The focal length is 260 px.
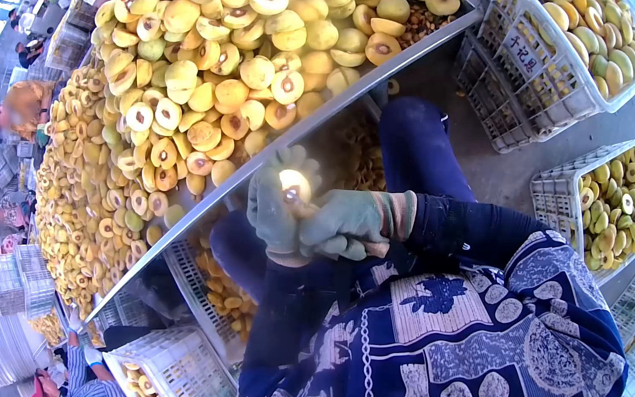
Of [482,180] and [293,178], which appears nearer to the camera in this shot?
[293,178]

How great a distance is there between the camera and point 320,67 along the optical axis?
0.416 metres

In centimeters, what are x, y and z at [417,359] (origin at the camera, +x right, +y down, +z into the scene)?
(8.9, 14.4, 18.6)

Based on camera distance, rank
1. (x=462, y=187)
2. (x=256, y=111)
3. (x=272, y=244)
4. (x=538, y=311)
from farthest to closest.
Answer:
(x=256, y=111), (x=462, y=187), (x=272, y=244), (x=538, y=311)

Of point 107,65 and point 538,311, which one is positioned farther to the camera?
point 107,65

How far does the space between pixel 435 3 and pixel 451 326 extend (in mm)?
517

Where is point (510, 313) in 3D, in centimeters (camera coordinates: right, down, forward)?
(17.8, 10.7, 17.2)

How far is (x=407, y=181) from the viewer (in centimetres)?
39.9

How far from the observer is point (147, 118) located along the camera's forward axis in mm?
429

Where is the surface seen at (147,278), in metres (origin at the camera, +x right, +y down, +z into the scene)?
(-0.752, 0.361, 0.934)

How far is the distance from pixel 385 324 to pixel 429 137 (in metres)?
0.270

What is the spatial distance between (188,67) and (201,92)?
0.196ft

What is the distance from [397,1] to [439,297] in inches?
18.65

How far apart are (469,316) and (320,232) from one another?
18.2cm

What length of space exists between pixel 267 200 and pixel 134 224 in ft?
1.708

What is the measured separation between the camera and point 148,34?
31.8cm

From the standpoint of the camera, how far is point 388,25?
37.4cm

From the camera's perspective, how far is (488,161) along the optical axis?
0.713 m

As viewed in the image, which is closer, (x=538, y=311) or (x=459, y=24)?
(x=538, y=311)

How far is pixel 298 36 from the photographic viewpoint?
1.217ft

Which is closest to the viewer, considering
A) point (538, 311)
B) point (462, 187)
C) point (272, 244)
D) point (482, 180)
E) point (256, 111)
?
point (538, 311)

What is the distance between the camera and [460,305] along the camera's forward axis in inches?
8.46

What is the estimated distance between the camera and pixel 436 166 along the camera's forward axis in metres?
0.363
